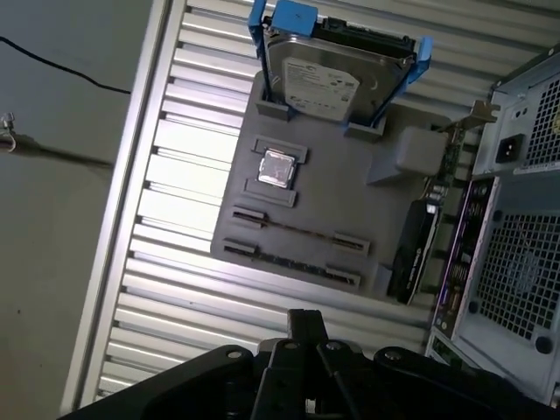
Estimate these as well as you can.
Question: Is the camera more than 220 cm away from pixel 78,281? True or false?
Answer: false

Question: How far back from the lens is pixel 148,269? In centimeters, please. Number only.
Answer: 38.1

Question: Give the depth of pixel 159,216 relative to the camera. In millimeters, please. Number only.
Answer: 379

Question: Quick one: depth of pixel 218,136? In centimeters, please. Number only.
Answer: 37.6

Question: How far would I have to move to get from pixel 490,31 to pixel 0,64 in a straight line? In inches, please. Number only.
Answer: 59.5

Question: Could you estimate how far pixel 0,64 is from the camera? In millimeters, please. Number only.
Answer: 1206

